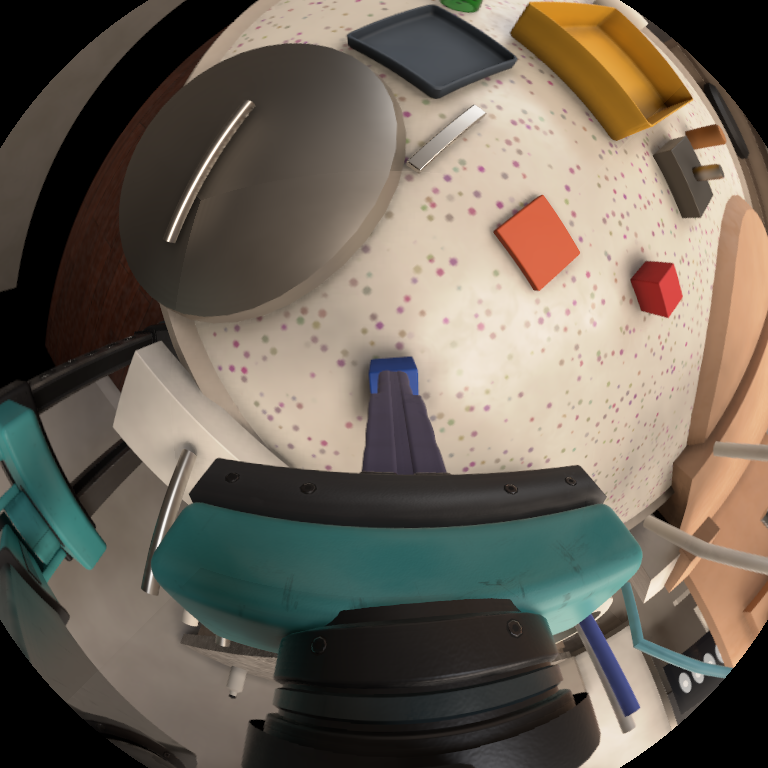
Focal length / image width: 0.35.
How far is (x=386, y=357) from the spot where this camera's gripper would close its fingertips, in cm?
8.2

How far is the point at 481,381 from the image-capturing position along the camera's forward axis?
11.62 inches

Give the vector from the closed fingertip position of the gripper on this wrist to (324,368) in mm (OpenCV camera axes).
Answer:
(-71, -18, 80)

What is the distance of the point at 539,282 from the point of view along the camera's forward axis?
9.52 inches

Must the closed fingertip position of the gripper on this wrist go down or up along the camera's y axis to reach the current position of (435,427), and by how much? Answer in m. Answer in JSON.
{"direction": "down", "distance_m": 0.050}

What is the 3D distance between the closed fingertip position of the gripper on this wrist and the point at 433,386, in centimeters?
10.1

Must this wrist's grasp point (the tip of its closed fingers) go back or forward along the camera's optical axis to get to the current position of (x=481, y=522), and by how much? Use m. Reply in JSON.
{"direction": "back", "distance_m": 0.147}

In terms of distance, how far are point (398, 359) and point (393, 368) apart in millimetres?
29

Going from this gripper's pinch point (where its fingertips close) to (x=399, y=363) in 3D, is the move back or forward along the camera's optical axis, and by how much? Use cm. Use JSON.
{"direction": "forward", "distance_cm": 5.3}

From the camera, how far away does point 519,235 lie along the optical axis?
8.84 inches

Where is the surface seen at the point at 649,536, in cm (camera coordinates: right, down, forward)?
(75.6, 43.4, 41.4)

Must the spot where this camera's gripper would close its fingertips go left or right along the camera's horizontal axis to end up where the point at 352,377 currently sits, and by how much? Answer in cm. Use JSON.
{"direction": "left", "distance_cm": 4.0}

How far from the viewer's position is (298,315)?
0.876 feet

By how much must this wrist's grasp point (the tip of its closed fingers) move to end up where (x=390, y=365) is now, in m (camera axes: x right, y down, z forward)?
(0.000, -0.019, 0.049)

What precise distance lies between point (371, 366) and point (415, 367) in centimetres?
4.3

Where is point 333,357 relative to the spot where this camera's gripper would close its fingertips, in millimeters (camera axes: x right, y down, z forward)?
(-60, -29, 76)

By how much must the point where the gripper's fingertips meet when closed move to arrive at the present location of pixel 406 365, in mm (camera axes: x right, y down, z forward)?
(15, -19, 46)

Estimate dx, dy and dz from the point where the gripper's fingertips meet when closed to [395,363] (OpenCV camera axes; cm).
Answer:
(0.5, -2.1, 5.4)

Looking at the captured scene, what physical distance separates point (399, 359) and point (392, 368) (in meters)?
0.029

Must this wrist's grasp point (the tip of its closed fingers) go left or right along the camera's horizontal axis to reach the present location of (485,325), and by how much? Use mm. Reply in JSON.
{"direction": "right", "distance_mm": 102}
